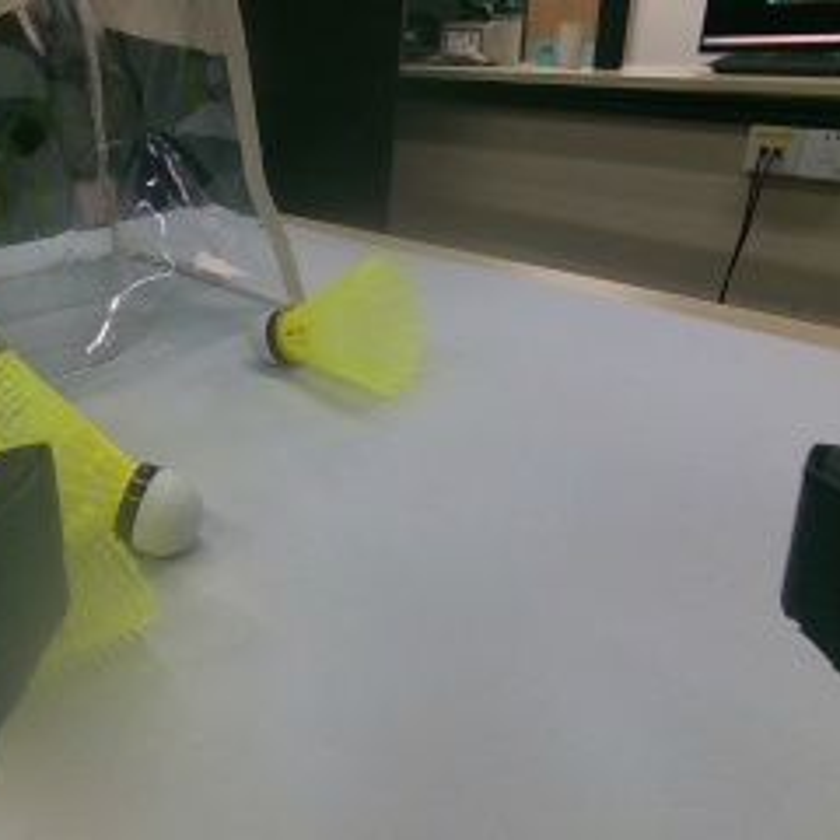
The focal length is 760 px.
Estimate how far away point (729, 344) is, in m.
0.401
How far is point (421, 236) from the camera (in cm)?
188.3
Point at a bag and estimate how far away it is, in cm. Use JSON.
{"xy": [64, 155], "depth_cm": 35.2}
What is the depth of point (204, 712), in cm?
18.8
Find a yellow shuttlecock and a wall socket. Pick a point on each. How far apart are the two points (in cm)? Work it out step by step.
Yellow shuttlecock: at (348, 334), depth ≈ 34.3 cm
Wall socket: at (817, 152), depth ≈ 126.4 cm
Offset in the image plane ≈ 87.6 cm
Depth offset = 126.4 - 34.3 = 92.1 cm
Distance = sqrt(offset in the image plane^2 + depth offset^2) = sqrt(87.6^2 + 92.1^2) = 127.1 cm
